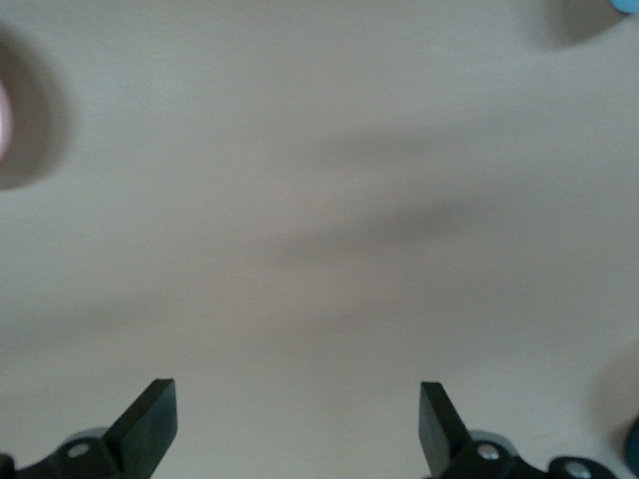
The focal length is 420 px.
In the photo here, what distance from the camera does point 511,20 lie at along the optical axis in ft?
1.276

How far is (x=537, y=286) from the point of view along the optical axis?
48.4 centimetres

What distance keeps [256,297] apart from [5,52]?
0.299 meters

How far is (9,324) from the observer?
404 mm

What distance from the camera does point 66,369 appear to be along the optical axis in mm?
426

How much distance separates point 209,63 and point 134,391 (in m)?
0.344

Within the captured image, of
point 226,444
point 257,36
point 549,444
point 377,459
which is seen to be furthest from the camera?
point 549,444

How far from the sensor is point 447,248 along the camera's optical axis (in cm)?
45.0

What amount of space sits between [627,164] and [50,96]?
22.95 inches

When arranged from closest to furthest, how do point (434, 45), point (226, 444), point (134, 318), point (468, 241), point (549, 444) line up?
point (434, 45) → point (134, 318) → point (468, 241) → point (226, 444) → point (549, 444)

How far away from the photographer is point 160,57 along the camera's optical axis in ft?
1.166

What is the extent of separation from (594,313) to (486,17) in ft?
1.244

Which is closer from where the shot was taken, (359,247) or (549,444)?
(359,247)

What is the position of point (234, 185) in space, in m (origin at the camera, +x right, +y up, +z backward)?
(-0.080, 0.051, -0.397)

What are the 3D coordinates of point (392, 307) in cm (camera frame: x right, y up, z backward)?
(8.2, -7.6, -46.2)

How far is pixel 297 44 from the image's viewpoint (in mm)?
368

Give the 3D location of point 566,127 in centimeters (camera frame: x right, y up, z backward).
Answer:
(26.2, 11.8, -42.9)

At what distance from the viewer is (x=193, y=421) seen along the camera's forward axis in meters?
0.468

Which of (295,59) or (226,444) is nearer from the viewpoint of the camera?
(295,59)

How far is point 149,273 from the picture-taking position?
40.9 centimetres

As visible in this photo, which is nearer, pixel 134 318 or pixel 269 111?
pixel 269 111

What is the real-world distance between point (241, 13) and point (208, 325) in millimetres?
300

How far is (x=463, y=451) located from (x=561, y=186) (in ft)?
1.407
